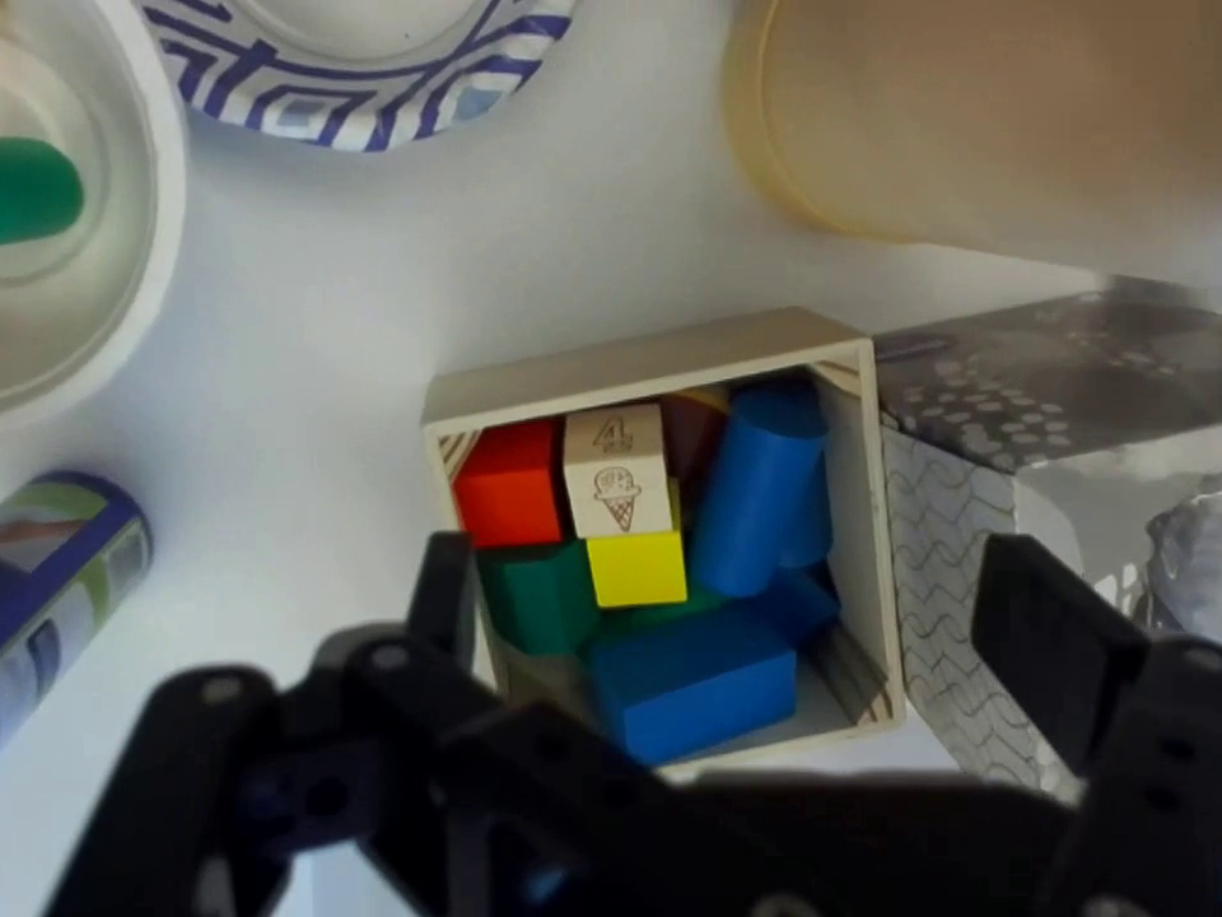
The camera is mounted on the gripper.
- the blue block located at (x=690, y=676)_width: 1.6 inches.
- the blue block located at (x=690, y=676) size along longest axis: 2.5 inches.
